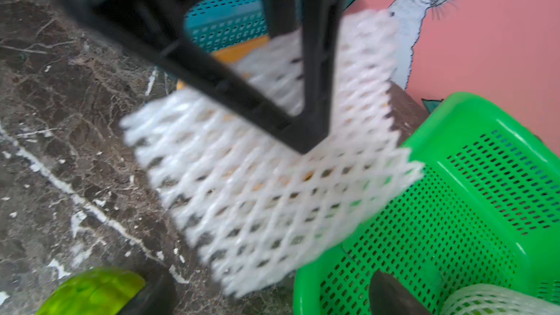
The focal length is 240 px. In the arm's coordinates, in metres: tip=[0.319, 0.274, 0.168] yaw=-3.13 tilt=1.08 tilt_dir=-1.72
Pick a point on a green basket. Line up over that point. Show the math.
Green basket: at (502, 220)
Where the gripper would land: (218, 309)
Offset right in the picture ~ 0.380 m
Offset up in the picture ~ 0.108 m
Picture right, in the arm's axes = (cos(yaw), sin(yaw)) = (cos(-3.13), sin(-3.13)) = (-1.000, -0.012)
Picture up, in the arm's axes = (-sin(yaw), cos(yaw)) = (0.012, -1.000)
Move = offset right * picture right + offset up * picture up = 0.380 * (-1.000, -0.012) + 0.108 * (0.012, -1.000) = (-0.379, -0.113) m
Goal = tip + move = (0.319, 0.274) + (-0.379, -0.113) = (-0.060, 0.161) m
Distance to move = sqrt((-0.379)**2 + (-0.113)**2) = 0.395 m
Lined up to begin with (within 0.02 m)? 0.395 >= 0.02, so no
